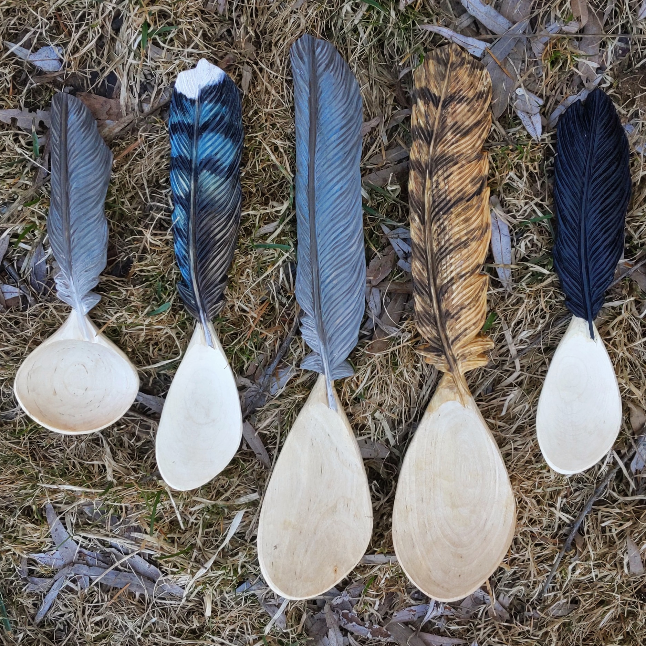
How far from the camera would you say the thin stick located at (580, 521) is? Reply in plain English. Measured from the camera, the thin stick located at (580, 521) is 36.5 centimetres away.
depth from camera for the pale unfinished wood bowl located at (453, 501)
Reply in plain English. The camera sees the pale unfinished wood bowl located at (453, 501) at a depth of 34.9 centimetres.
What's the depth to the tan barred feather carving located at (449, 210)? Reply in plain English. The distance between the lens and the tan barred feather carving located at (449, 210) is 33.5 centimetres.
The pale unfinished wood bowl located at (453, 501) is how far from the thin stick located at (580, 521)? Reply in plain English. The straight-line distance between the thin stick located at (580, 521) and the pale unfinished wood bowl located at (453, 501) is 7.9 centimetres.
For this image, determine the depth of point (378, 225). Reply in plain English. The camera's distance to point (378, 225) comes out to 35.8 centimetres.
